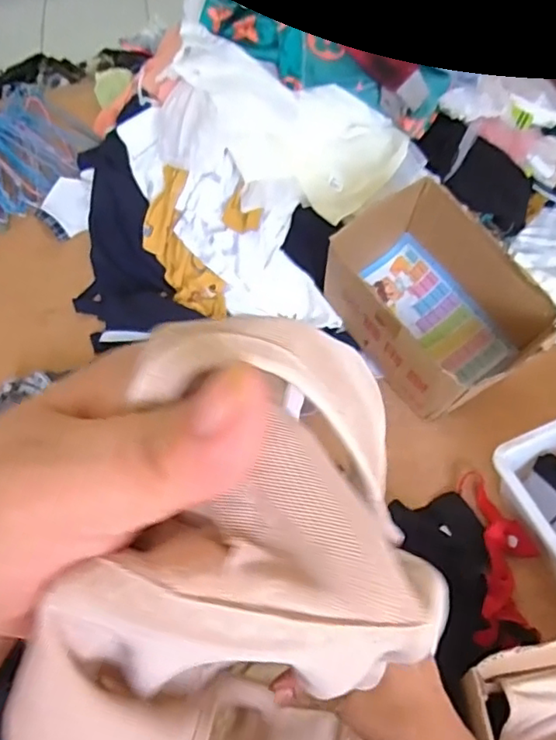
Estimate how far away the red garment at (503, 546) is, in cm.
82.5
